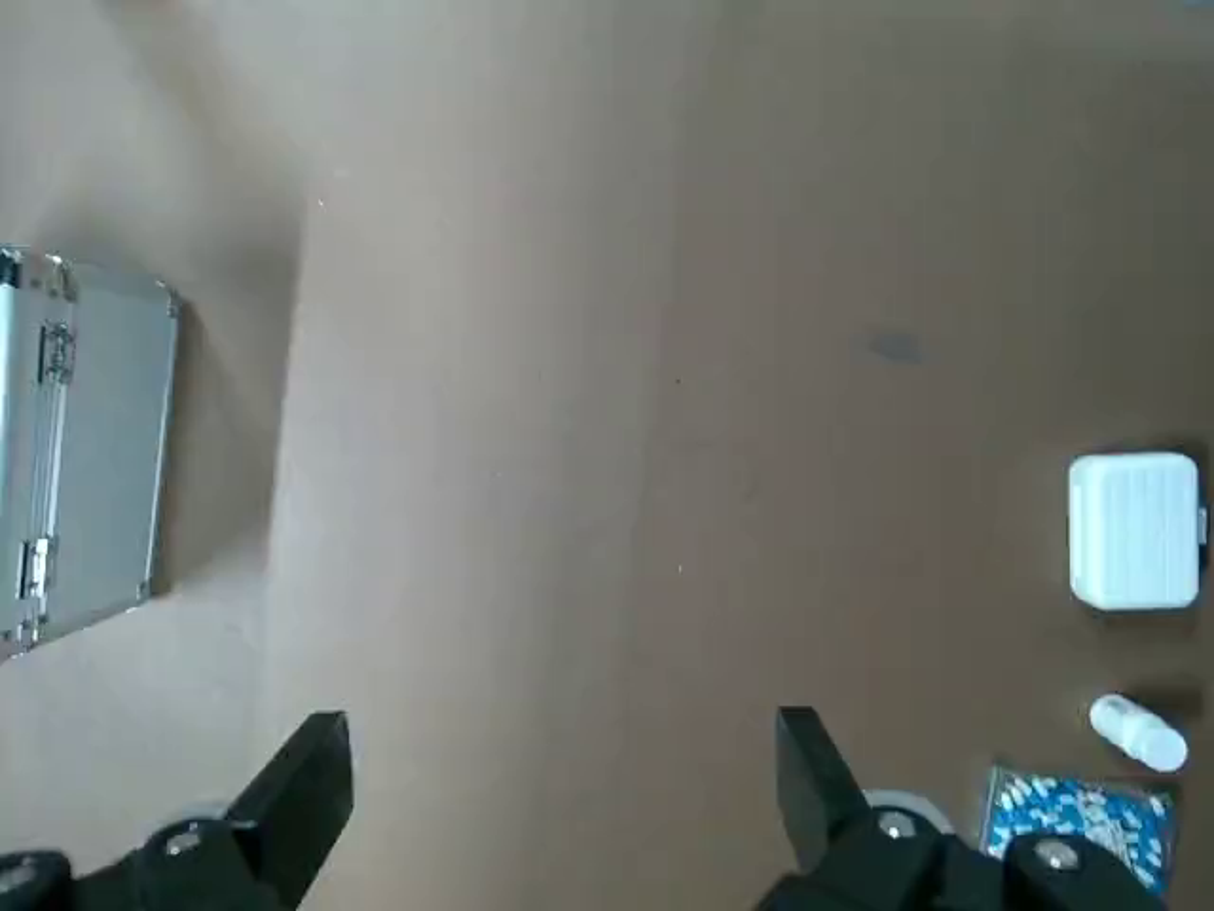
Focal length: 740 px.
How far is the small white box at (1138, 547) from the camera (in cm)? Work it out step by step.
True span ≈ 10.7 cm
Edges: (1135, 454), (1140, 608)
Span in the image = √((1140 − 1135)² + (608 − 454)²) = 154 px
Distance = focal length × true span ÷ span in the image = 740 × 10.7 ÷ 154 = 51.4 cm
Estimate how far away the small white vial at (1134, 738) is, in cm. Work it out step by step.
True span ≈ 3.3 cm
Edges: (1125, 753), (1152, 713)
Span in the image = √((1152 − 1125)² + (753 − 713)²) = 48 px
Distance = focal length × true span ÷ span in the image = 740 × 3.3 ÷ 48 = 50.9 cm
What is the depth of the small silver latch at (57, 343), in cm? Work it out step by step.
True span ≈ 3.7 cm
Edges: (54, 381), (60, 321)
Span in the image = √((60 − 54)² + (381 − 321)²) = 60 px
Distance = focal length × true span ÷ span in the image = 740 × 3.7 ÷ 60 = 45.6 cm
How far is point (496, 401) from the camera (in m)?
0.554
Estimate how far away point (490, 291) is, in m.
0.549
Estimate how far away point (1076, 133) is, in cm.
52.5
